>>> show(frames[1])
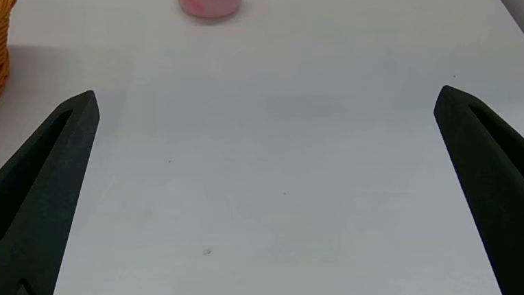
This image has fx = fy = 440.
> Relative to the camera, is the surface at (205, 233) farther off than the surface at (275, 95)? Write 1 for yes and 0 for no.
0
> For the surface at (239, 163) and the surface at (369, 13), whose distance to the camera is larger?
The surface at (369, 13).
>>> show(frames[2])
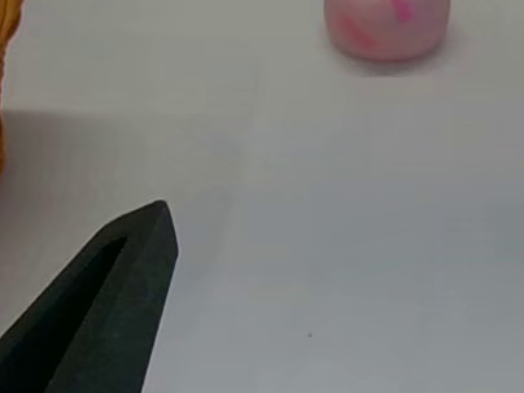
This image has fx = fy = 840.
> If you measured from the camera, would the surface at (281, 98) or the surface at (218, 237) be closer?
The surface at (218, 237).
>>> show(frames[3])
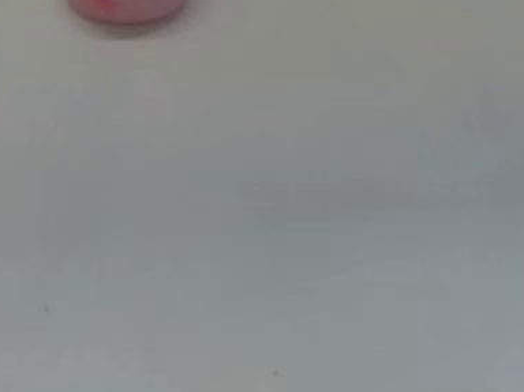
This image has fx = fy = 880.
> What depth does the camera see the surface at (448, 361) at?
28.5 cm.
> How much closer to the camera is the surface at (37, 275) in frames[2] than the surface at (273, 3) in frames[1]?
9.1 cm.
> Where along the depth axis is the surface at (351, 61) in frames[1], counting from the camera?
36.7 cm.
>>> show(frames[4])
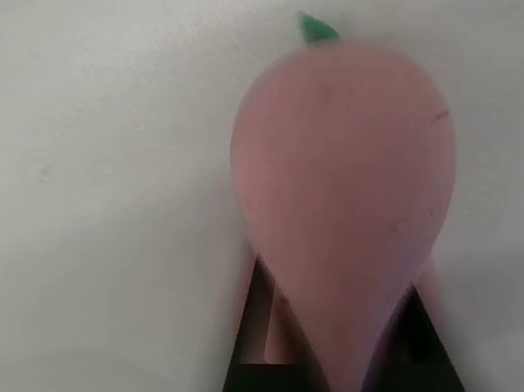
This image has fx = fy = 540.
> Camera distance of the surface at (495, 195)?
13.7 cm.
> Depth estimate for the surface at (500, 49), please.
12.9 cm.
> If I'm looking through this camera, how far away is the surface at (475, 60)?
13.0 cm.
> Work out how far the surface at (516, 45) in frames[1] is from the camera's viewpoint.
39.5 cm.
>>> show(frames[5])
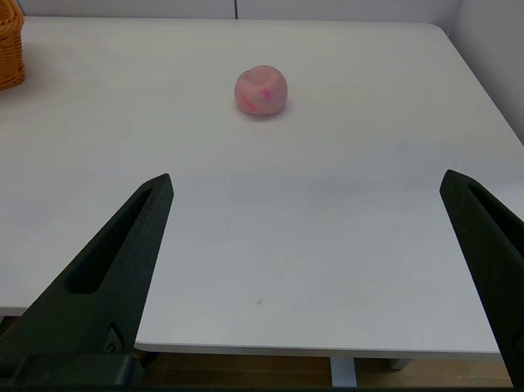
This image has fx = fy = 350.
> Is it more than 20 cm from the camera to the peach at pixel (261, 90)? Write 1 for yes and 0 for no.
1
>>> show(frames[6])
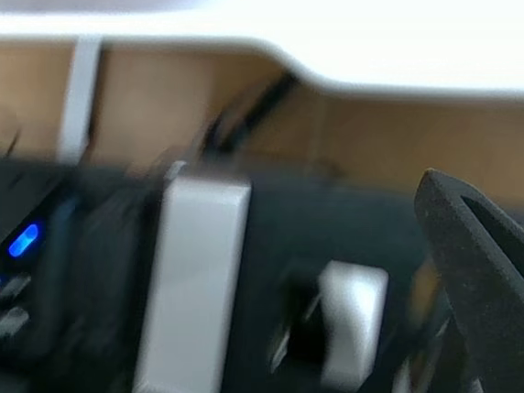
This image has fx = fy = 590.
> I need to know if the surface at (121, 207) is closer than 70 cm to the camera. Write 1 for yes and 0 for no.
1
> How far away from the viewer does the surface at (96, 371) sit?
34.2 cm.
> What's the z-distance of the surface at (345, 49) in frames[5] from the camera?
52.9 cm.
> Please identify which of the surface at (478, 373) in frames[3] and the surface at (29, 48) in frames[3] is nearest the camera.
The surface at (478, 373) in frames[3].
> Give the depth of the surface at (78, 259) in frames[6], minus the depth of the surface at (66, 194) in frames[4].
20.8 cm.
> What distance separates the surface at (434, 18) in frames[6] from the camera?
32.6 cm.
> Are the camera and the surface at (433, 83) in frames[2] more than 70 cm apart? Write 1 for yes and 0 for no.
0
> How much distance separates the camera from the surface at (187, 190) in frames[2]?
35.5 cm.
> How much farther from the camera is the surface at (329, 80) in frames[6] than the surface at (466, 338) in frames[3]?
4.6 cm.
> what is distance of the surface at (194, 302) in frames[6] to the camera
33.2 cm.
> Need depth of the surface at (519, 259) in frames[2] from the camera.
30.3 cm.
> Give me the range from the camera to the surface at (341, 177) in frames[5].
33.2 cm.
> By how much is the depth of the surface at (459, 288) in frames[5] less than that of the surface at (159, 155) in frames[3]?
9.6 cm.
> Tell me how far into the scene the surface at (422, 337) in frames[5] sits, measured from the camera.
22.3 cm.
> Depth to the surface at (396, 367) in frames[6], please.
30.1 cm.
